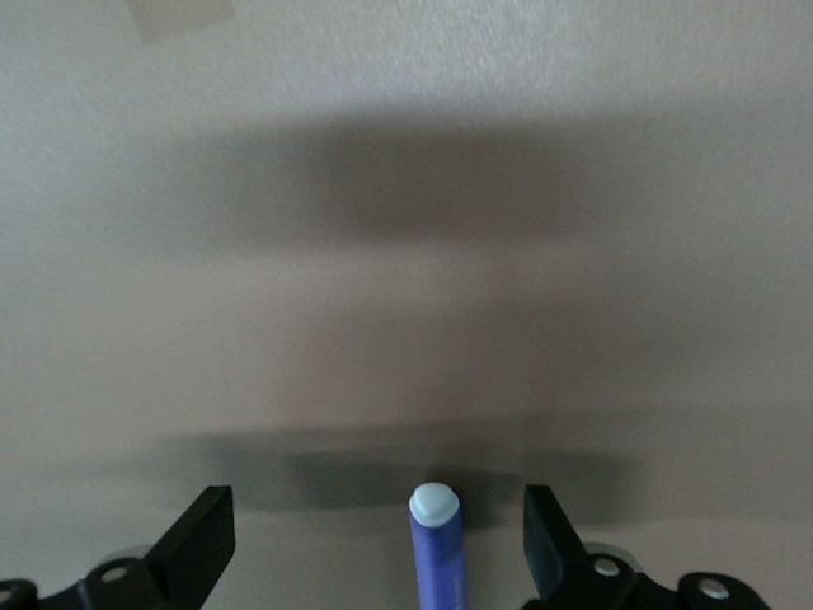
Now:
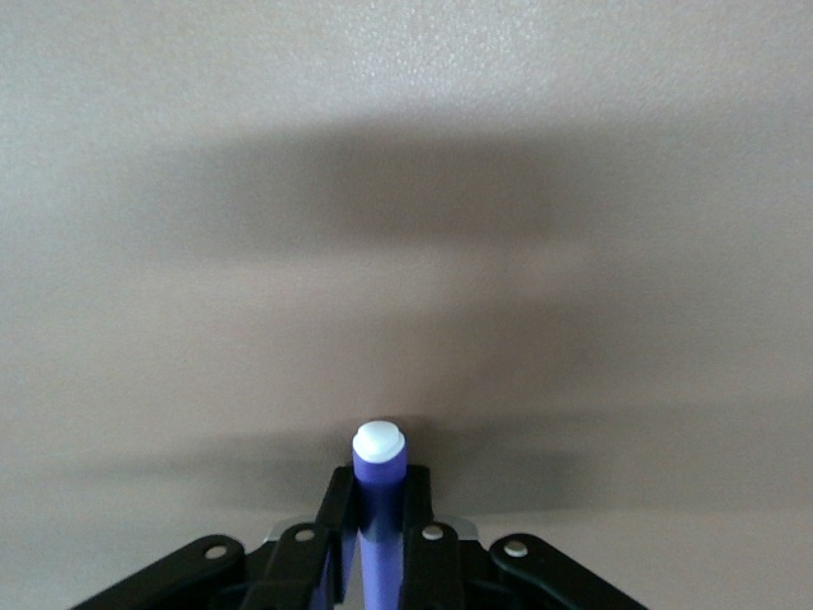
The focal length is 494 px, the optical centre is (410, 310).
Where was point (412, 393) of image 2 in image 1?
[444, 457]
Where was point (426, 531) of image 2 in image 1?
on the gripper
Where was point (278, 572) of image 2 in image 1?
on the gripper
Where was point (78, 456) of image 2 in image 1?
[115, 505]
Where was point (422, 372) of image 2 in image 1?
[454, 438]
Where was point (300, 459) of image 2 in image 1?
[332, 514]
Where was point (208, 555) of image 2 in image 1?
on the gripper
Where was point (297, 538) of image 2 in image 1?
on the gripper
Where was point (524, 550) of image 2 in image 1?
on the gripper
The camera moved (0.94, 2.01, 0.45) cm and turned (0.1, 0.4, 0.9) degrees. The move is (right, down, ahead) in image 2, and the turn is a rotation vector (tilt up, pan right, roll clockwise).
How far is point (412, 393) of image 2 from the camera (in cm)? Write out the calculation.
Match in image 1: (444, 457)
Lens distortion: small
Without the rotation = (444, 457) rotated by (-0.1, -0.4, -0.9) degrees = (443, 457)
Disparity in y = 457 - 393 = 64 px
Pixels from centre = 457 - 310 = 147 px
Depth = (focal length * move down - pixels from centre * move ahead) / disparity = (494 * 2.01 - 147 * 0.45) / 64 = (992.94 - 66.15) / 64 = 926.79 / 64 = 14.5 cm
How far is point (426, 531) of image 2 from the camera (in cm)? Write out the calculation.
Match in image 1: it moves with the camera, so can't triangulate
Depth by eye ≈ 11.8 cm
